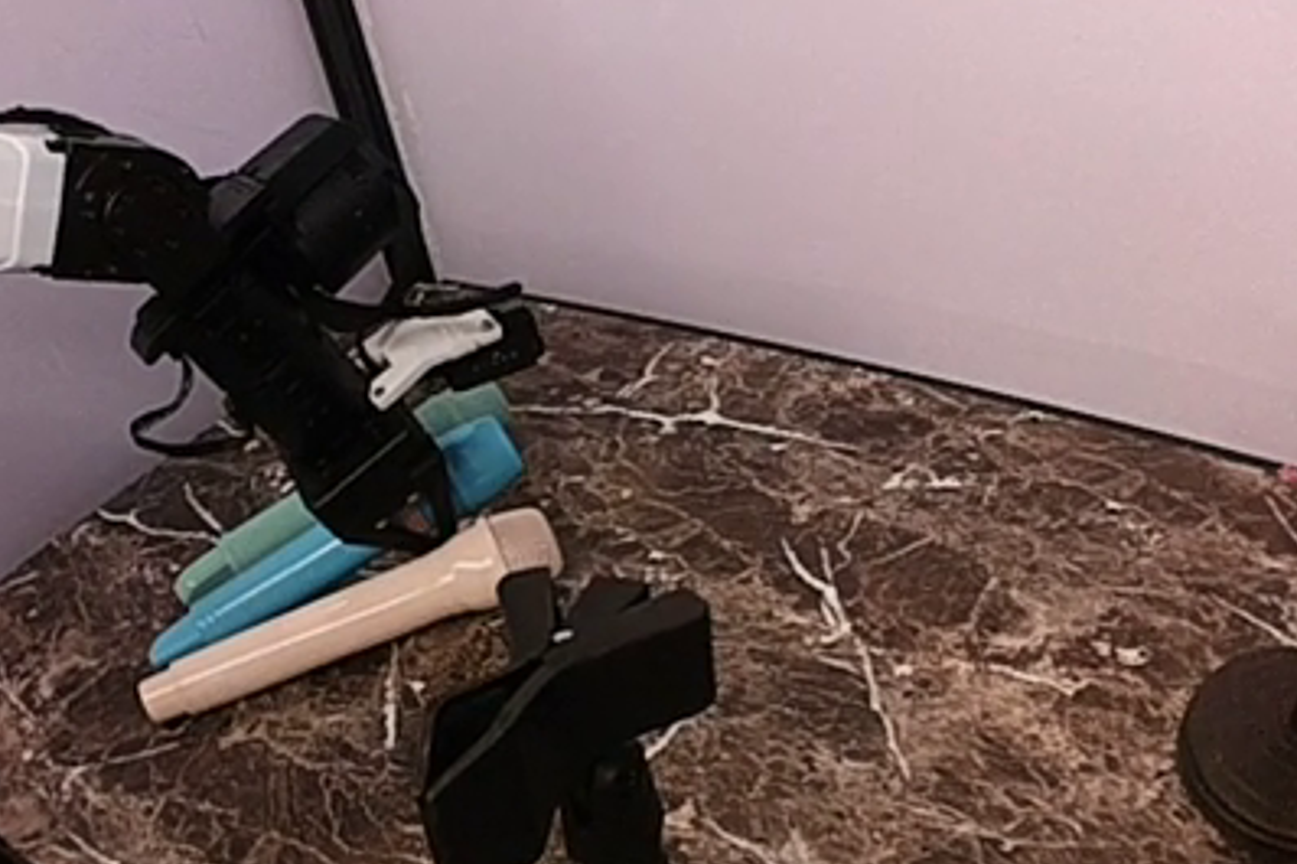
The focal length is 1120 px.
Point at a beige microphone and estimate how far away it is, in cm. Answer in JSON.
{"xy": [457, 575], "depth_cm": 56.6}
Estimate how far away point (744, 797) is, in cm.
45.4
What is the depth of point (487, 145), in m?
0.858
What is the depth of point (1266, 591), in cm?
45.8
